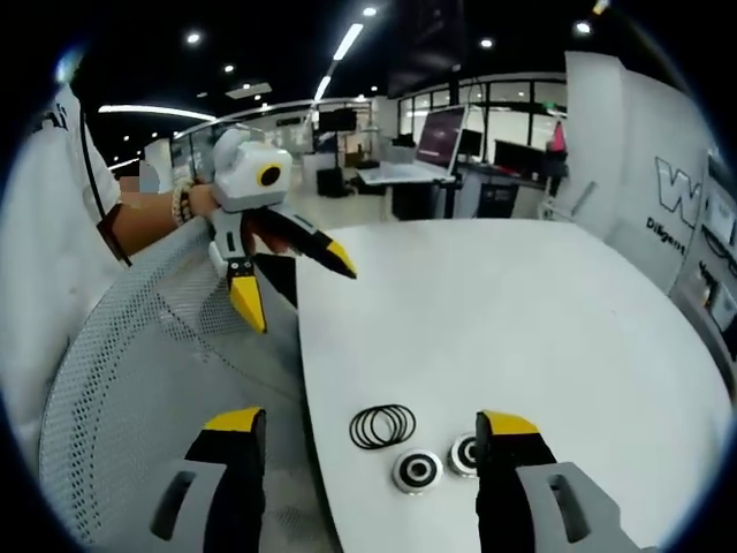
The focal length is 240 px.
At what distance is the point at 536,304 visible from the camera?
1.171 feet

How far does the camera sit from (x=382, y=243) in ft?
1.703

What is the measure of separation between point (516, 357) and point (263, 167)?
0.359 m

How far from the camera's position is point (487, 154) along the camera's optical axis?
2992 millimetres

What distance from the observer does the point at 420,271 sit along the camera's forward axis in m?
0.431

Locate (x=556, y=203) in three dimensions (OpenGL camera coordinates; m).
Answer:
(1.753, 0.854, -1.701)

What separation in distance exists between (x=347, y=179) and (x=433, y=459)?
151.08 inches

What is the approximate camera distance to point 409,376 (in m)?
0.258

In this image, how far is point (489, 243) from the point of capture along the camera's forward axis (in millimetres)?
544

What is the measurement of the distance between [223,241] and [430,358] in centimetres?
25.6

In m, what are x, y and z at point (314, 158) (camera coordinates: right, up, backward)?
(-0.861, 2.053, -3.232)

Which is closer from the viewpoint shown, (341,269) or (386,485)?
(386,485)

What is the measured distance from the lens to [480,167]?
6.048 feet

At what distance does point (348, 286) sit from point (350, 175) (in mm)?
3620

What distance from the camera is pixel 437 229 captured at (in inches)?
23.39

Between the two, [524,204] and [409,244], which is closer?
[409,244]

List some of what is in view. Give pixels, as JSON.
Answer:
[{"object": "rings", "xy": [384, 424]}]

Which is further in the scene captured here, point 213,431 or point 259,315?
point 259,315
